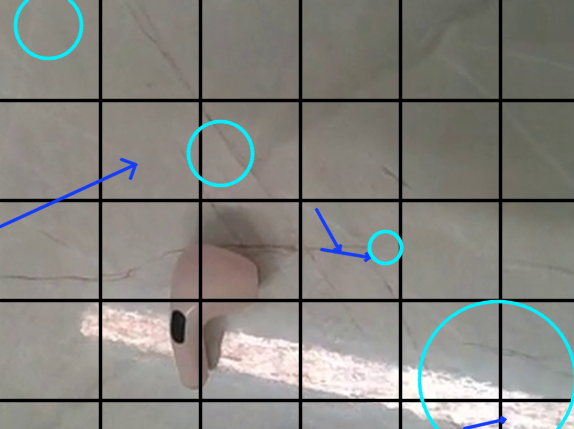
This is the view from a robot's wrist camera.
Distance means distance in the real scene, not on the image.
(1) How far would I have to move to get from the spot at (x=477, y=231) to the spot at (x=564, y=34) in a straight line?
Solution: The distance is about 3.4 cm.
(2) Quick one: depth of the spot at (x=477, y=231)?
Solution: It's 13.0 cm away.
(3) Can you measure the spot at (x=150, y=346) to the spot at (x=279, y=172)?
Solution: Just about 4.9 cm.
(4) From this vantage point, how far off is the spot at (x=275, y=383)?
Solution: It's about 14.9 cm away.
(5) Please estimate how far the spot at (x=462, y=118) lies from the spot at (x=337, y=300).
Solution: Best guess: 4.0 cm.
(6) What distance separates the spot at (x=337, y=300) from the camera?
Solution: About 14.0 cm.
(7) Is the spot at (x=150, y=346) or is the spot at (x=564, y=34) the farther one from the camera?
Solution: The spot at (x=150, y=346).
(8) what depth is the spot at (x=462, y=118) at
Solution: That's 12.5 cm.
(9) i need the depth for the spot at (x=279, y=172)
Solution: It's roughly 13.5 cm from the lens.
